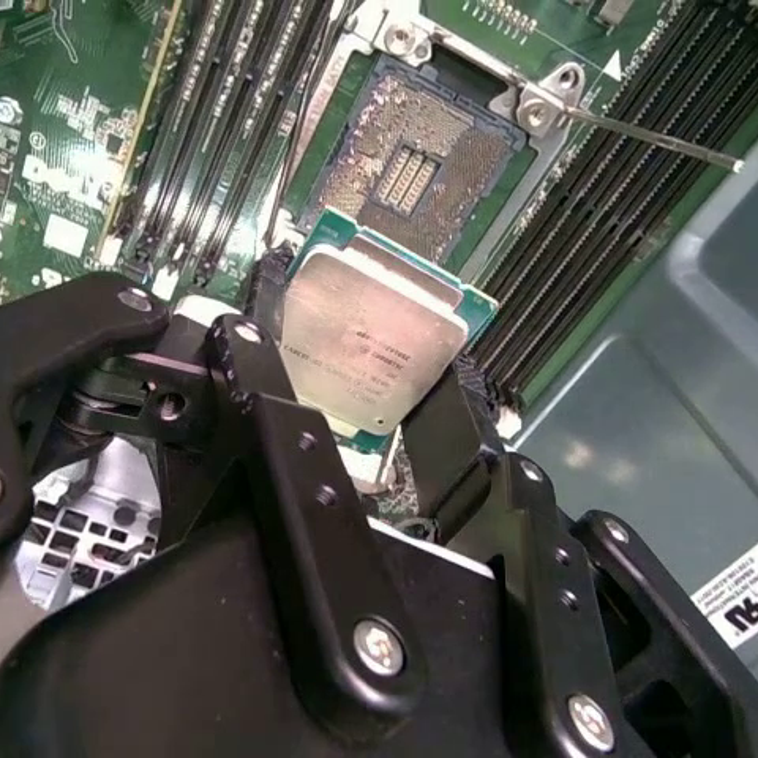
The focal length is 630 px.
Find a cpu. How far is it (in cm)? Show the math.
Pixel: (378, 324)
Edges: (285, 288), (438, 378)
Apparent size = √((438 − 285)² + (378 − 288)²) = 178 px
Real size ≈ 4.4 cm
Distance = focal length × real size / apparent size = 630 × 4.4 / 178 = 15.6 cm
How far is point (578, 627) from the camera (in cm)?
8.2
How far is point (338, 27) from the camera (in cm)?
17.7
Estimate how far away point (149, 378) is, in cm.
10.3
